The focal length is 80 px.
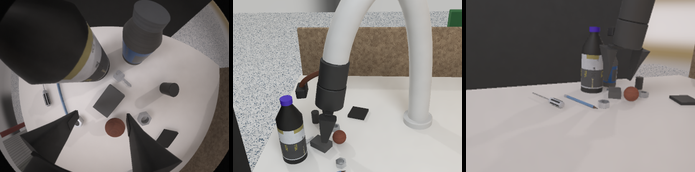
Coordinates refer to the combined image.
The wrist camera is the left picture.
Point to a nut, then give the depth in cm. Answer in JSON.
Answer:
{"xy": [80, 121], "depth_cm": 15.8}

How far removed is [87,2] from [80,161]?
0.795 meters

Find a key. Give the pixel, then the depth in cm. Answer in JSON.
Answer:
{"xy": [120, 77], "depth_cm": 15.5}

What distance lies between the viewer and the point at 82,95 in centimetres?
16.7

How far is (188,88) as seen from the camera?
14.5 centimetres

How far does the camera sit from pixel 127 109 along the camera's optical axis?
161 millimetres

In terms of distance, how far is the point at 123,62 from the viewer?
15.6 cm

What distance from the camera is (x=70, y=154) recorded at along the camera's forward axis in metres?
0.189

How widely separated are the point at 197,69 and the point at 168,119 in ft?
0.534

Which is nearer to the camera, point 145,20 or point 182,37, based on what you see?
point 145,20

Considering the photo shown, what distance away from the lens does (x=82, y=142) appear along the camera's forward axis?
0.582 feet

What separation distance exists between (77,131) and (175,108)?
25.1 cm

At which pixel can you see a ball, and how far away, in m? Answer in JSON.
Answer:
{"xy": [115, 127], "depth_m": 0.128}

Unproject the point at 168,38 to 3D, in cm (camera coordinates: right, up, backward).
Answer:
(13.2, 11.5, -14.2)

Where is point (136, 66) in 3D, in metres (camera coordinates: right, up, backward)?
(0.044, 0.039, -0.154)

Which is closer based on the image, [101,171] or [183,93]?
[183,93]

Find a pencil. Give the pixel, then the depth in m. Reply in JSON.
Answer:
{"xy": [62, 98], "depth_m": 0.167}

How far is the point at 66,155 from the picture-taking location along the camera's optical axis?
193mm

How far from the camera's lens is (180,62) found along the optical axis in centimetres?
14.4

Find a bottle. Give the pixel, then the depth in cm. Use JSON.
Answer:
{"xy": [52, 45], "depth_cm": 2.6}

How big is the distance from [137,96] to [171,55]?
0.405 ft

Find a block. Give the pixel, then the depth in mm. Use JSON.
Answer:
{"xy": [108, 101], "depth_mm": 144}

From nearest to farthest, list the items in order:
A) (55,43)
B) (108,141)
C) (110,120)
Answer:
(55,43) < (110,120) < (108,141)
